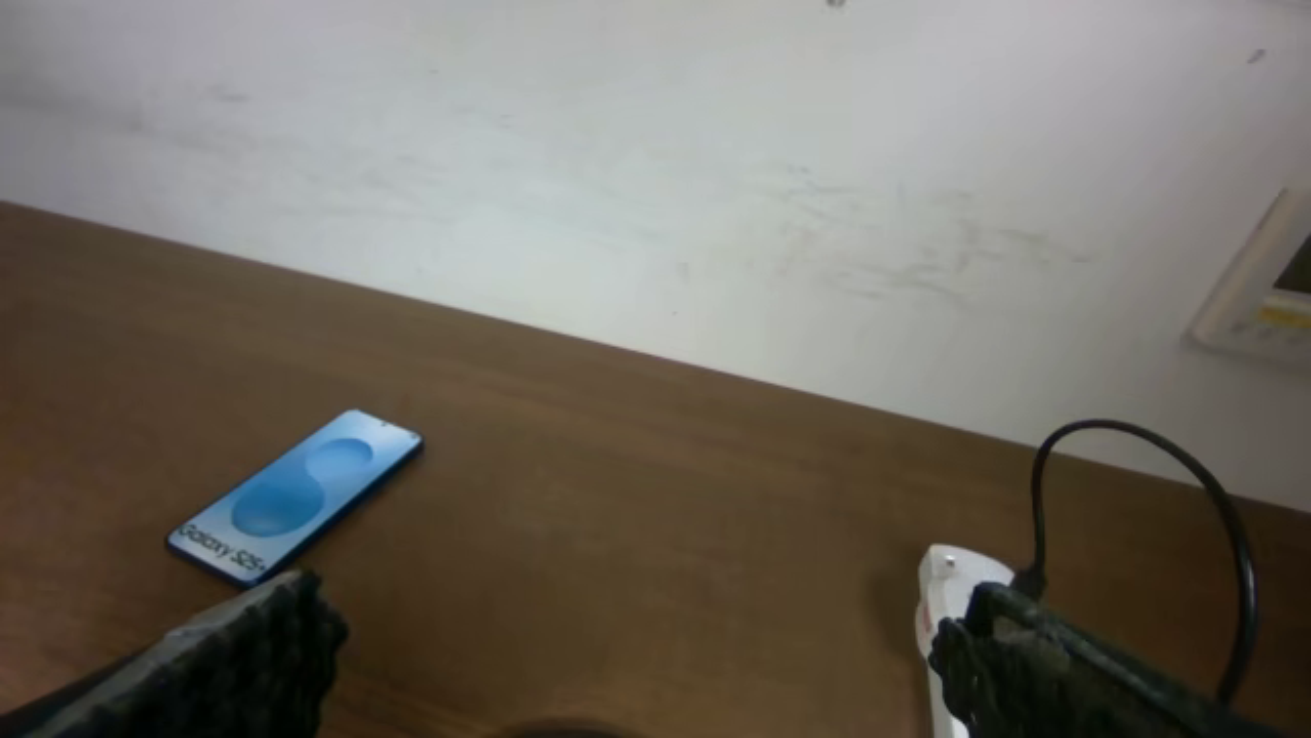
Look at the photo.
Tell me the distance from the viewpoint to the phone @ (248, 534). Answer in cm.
41.2cm
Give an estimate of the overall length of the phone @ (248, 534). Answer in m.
0.155m
